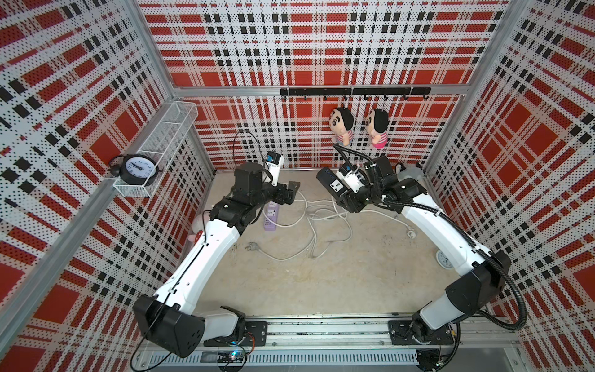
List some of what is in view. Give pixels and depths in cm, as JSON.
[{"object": "white wire shelf basket", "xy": [180, 118], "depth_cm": 90.2}, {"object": "green circuit board", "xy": [239, 355], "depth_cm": 70.0}, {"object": "pink skirt hanging doll", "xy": [377, 123], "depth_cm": 94.2}, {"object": "blue shorts hanging doll", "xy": [341, 121], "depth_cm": 92.6}]
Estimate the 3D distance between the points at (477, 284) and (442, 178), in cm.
84.9
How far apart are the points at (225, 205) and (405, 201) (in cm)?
41.2
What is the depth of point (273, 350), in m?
0.71
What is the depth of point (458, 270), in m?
0.46
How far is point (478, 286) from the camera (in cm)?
41.3
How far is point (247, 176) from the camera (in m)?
0.52
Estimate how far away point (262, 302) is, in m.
0.81
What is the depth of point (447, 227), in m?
0.47
